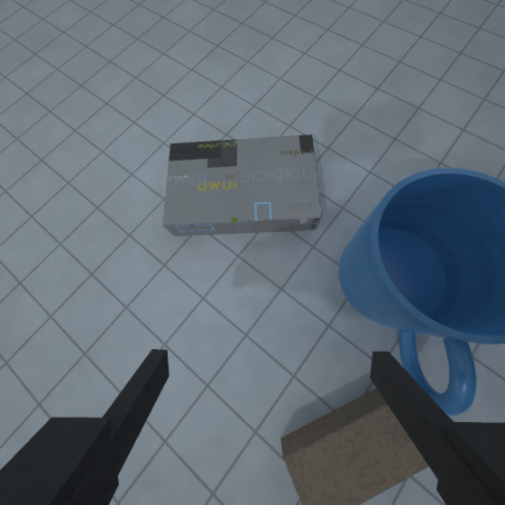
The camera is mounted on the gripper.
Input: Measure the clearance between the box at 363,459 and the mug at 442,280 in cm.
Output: 0.9
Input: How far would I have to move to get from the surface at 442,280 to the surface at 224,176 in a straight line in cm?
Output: 18.8
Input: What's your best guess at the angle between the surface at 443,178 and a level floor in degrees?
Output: 87
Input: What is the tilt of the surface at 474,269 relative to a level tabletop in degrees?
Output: 86
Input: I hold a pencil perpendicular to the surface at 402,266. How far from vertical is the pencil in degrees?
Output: 0
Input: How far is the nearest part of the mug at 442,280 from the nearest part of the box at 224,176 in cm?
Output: 2.6
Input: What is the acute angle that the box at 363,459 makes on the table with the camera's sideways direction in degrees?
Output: 25
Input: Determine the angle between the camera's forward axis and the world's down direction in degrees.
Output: 17
